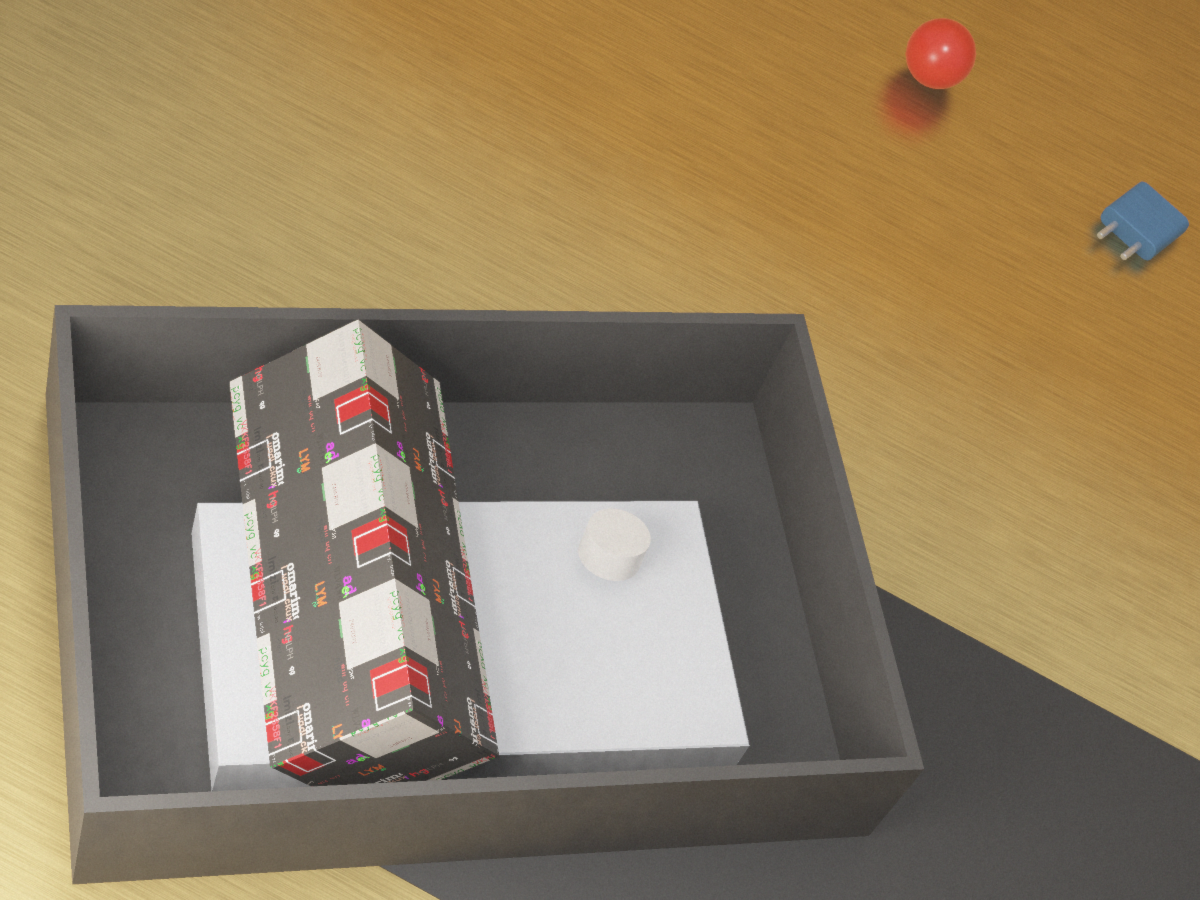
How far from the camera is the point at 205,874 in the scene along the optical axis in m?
1.036

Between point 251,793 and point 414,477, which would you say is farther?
point 414,477

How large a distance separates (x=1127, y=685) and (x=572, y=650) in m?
0.313

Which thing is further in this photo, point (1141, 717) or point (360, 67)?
point (360, 67)

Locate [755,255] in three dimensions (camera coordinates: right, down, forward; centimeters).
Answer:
(8.9, -11.1, 132.5)

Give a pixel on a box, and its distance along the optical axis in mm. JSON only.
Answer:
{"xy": [359, 567], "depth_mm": 1035}

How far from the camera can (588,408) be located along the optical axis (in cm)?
123.1

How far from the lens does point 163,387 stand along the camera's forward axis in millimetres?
1155

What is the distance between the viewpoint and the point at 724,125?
137.6cm

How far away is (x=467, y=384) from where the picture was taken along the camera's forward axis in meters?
1.199

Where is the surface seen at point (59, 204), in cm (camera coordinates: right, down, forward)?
(-28.4, -12.9, 122.2)

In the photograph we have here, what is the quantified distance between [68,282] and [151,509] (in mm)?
144

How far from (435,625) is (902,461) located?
33.9 cm

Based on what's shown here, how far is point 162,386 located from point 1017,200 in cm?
54.4

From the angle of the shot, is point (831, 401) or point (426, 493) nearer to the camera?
point (426, 493)

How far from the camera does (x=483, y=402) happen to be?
121.6 centimetres

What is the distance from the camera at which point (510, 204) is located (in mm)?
1300

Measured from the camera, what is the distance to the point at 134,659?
108.4 cm
